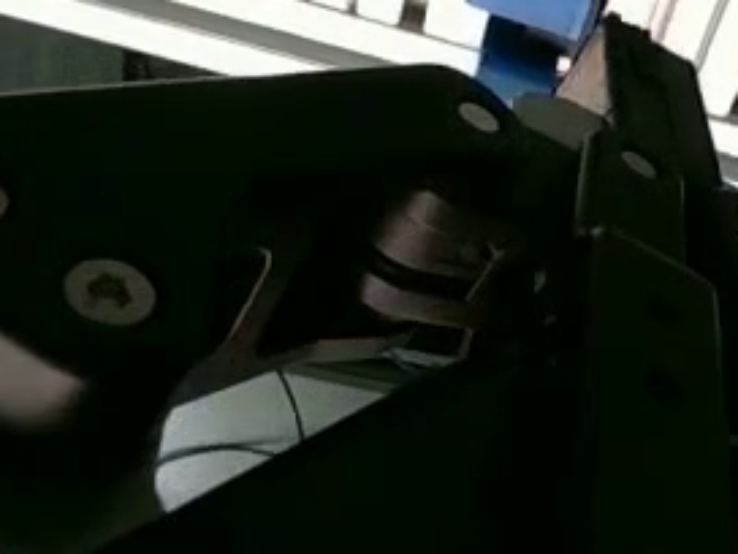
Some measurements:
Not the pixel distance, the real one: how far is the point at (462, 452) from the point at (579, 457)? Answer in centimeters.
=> 1.0 centimeters.
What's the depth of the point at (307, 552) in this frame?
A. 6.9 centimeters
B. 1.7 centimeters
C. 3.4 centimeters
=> A
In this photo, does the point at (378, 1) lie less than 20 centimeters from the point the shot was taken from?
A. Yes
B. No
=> B
